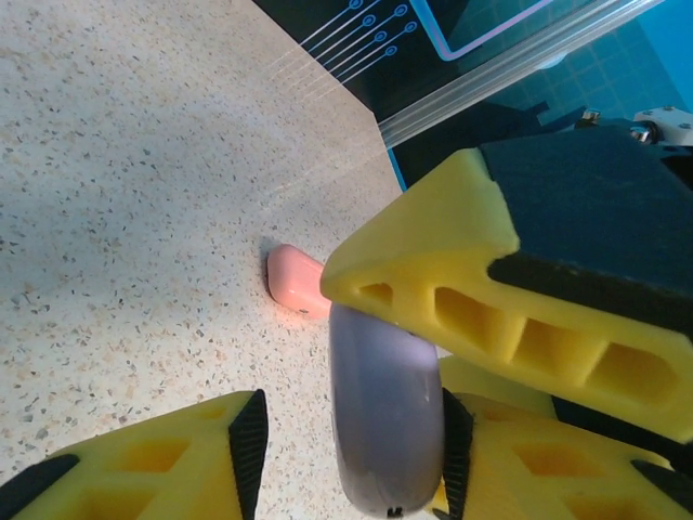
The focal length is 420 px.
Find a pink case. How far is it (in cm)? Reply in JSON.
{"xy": [295, 281], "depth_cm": 27.9}
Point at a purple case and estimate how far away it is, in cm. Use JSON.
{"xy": [386, 423], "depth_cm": 7.4}
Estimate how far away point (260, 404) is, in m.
0.086
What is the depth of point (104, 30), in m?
0.242
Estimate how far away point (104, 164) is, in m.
0.207
